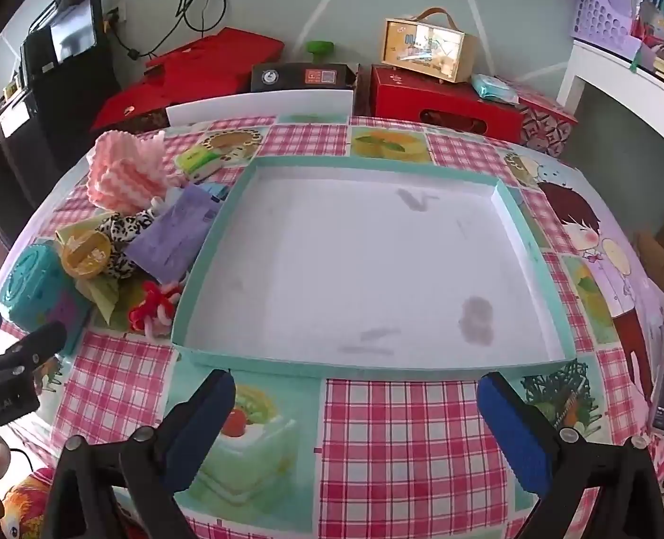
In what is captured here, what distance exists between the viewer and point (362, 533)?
114 millimetres

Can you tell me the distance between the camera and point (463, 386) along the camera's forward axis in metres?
0.17

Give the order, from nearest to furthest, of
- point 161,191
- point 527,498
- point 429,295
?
point 527,498, point 429,295, point 161,191

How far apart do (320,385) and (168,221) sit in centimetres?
19.8

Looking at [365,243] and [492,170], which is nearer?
[365,243]

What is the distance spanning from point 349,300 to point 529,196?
0.30 meters

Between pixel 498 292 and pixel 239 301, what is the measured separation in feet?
0.70

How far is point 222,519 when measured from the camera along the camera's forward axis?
117 mm

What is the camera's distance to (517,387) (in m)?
0.17

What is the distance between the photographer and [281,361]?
0.541 ft

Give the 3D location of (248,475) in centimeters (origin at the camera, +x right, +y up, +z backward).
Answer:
(-5.4, -12.3, -13.9)

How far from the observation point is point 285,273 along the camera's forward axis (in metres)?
0.23

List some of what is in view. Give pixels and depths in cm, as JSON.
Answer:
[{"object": "shallow teal-rimmed tray", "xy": [514, 209], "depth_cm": 25.7}]

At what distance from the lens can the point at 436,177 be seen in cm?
30.2

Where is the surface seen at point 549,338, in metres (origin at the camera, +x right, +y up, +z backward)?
(0.176, -0.054, -0.184)

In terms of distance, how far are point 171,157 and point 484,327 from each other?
470 millimetres

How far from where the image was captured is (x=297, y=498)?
13.0 cm
